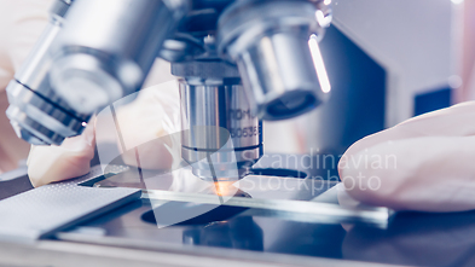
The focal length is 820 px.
**Question:** Estimate the camera's range to the white latex glove @ [132, 134]. (in inches)
**Answer:** 10.4

